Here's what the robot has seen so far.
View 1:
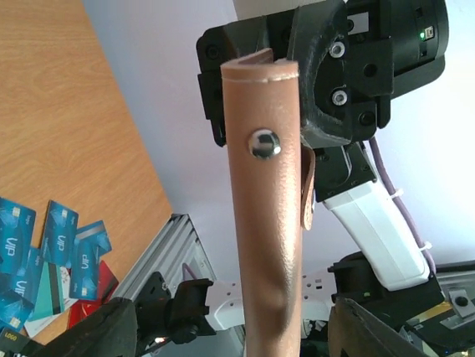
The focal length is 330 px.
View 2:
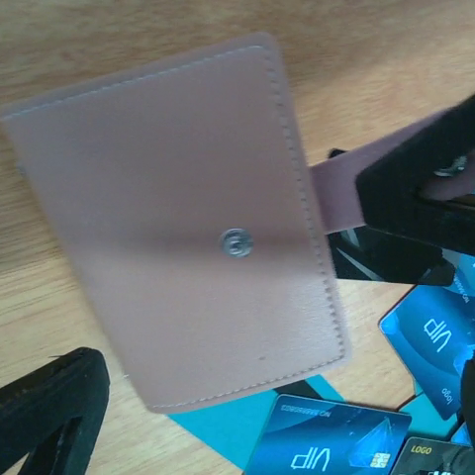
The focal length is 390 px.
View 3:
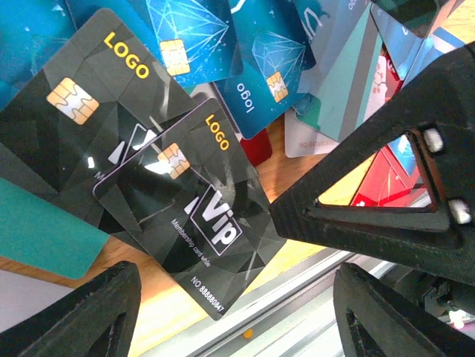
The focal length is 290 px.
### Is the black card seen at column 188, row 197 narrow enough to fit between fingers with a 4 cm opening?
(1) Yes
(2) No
(2)

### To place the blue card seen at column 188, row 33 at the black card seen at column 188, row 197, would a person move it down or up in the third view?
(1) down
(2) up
(1)

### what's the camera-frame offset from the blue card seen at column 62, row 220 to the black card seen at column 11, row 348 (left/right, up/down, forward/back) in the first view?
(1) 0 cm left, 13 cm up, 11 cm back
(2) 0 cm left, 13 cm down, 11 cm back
(2)

